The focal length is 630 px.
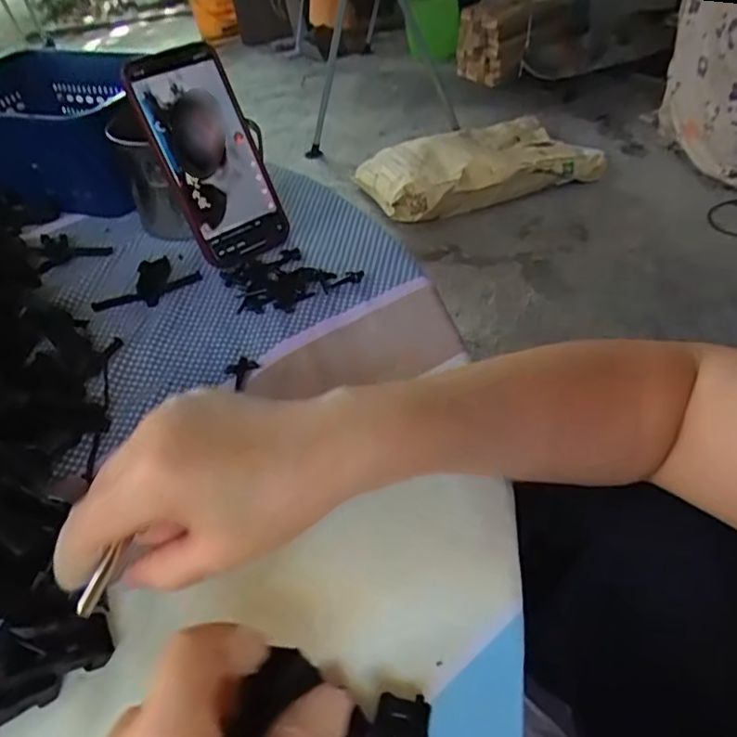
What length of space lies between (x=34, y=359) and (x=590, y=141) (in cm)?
262.0

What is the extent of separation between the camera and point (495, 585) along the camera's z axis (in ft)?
0.958

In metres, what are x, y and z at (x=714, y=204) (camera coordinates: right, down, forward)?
(1.166, -0.553, 2.136)

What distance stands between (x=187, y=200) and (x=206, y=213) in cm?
1.8

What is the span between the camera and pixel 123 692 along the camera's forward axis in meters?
0.266

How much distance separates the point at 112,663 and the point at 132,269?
32.0cm

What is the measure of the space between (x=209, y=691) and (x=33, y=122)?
1.736 feet

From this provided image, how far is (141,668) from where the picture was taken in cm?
27.2

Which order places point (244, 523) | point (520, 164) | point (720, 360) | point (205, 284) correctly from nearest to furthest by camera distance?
point (244, 523) → point (720, 360) → point (205, 284) → point (520, 164)

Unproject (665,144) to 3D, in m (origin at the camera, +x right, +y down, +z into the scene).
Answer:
(1.155, -0.873, 2.465)

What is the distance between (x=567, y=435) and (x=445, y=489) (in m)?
0.066

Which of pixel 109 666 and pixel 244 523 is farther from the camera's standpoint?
pixel 109 666

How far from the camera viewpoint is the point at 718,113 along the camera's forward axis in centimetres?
211.8

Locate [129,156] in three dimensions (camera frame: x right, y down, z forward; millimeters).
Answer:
(-194, -173, 515)

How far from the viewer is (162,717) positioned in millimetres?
182

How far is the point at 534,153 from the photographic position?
7.567ft

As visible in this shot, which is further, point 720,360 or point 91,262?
point 91,262

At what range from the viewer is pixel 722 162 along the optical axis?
2144 millimetres

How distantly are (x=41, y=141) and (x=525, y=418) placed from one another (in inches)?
19.72

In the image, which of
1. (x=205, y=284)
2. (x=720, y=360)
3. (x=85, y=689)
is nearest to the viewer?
(x=85, y=689)

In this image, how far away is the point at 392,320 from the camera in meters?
0.431

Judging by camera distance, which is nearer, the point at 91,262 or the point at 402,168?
the point at 91,262

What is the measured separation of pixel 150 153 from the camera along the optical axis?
0.493 meters
